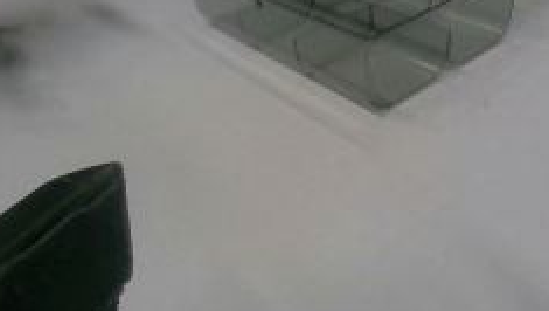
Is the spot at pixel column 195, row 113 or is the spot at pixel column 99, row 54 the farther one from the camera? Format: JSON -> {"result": "spot at pixel column 99, row 54"}
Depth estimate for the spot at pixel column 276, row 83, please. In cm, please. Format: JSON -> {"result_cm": 30.4}
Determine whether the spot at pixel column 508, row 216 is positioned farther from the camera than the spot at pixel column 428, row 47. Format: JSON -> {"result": false}
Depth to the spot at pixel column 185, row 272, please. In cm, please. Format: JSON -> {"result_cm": 20.4}
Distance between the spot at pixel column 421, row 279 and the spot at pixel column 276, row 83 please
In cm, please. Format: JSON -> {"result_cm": 16.0}
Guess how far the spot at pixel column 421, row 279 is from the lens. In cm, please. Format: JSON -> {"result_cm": 18.2}
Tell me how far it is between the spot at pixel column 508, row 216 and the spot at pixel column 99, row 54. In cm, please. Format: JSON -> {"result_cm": 29.2}
